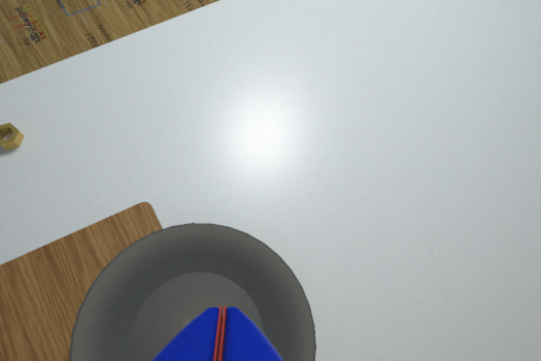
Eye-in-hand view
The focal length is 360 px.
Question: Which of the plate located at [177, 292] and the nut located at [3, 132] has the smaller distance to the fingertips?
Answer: the plate

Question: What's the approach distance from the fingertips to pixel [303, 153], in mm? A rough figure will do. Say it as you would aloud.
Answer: three hundred fifty-eight millimetres

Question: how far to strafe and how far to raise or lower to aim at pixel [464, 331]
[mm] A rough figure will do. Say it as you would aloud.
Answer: right two hundred fifty-eight millimetres and down two hundred sixteen millimetres

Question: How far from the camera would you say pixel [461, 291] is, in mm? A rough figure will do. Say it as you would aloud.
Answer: four hundred thirty-six millimetres

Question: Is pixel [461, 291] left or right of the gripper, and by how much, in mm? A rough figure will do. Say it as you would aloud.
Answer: right two hundred sixty-three millimetres

